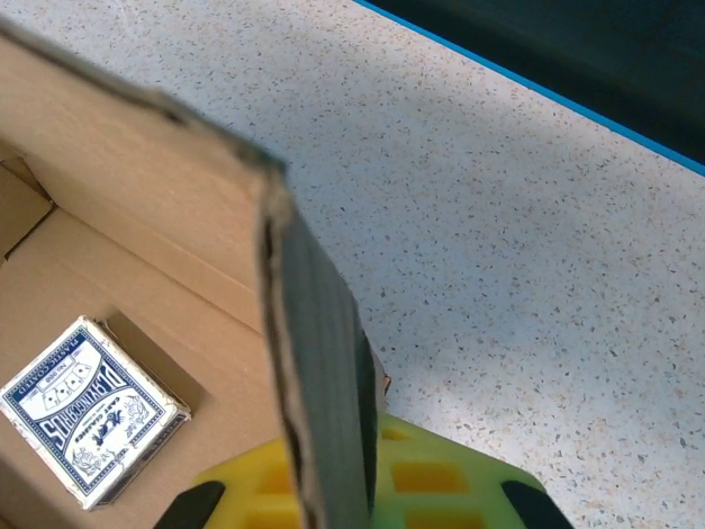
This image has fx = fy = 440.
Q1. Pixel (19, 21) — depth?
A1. 42.4 centimeters

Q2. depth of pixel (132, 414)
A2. 24.2 centimeters

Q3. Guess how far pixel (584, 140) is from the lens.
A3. 33.5 centimeters

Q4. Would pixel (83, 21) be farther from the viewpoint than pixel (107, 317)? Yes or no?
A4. Yes

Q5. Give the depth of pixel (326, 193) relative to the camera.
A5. 32.5 centimeters

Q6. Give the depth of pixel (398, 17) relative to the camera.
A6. 41.1 centimeters

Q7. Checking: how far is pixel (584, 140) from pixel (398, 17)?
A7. 20.6 centimeters

